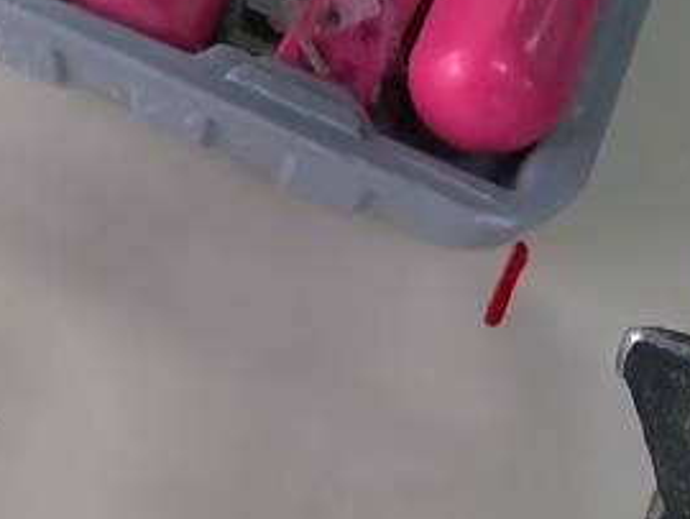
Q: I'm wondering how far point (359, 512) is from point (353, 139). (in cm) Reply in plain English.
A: The Euclidean distance from point (353, 139) to point (359, 512) measures 5.2 cm.
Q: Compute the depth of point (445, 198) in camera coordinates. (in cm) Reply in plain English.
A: Relative to the camera, point (445, 198) sits at a depth of 14.3 cm.
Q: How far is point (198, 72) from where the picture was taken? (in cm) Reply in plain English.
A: Point (198, 72) is at a depth of 14.3 cm.
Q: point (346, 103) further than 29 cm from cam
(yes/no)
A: No.
